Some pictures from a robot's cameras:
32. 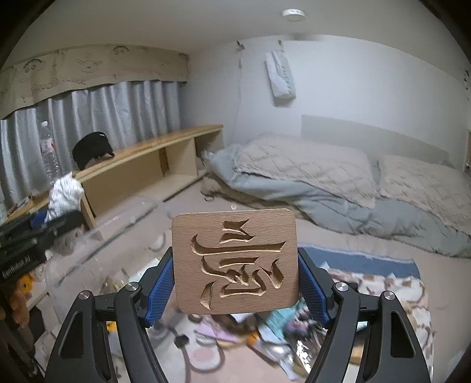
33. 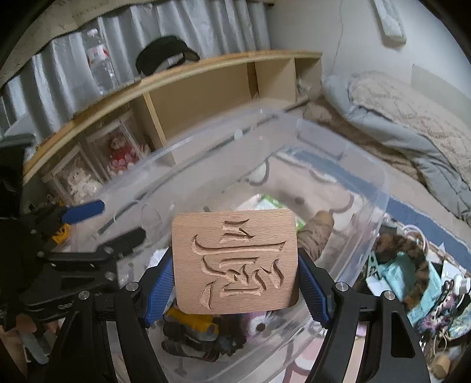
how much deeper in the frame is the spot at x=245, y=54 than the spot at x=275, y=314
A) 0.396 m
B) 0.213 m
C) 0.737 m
B
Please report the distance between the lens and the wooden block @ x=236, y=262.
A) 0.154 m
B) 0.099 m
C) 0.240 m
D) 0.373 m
B
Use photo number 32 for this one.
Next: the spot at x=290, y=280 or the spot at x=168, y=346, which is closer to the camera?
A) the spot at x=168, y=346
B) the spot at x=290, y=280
B
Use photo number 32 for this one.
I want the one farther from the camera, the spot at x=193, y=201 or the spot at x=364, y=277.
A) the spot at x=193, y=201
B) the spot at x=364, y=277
A
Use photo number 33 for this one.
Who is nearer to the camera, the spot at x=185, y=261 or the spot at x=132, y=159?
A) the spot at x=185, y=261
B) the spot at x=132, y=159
A
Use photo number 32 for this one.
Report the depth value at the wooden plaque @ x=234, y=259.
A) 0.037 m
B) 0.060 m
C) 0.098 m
C
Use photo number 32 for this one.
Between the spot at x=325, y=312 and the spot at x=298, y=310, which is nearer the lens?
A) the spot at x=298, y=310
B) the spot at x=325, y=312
B
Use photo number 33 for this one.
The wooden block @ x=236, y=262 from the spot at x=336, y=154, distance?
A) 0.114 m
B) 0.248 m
B
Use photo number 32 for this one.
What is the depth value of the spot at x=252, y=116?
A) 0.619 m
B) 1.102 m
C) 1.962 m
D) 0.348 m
B
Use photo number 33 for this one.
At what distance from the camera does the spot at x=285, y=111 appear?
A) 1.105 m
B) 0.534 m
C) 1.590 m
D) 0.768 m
D
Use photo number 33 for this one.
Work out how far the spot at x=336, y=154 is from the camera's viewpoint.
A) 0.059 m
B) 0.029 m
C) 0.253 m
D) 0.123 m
C
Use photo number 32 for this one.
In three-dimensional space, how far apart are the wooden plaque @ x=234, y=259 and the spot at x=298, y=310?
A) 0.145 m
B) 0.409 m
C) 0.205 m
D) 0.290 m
D
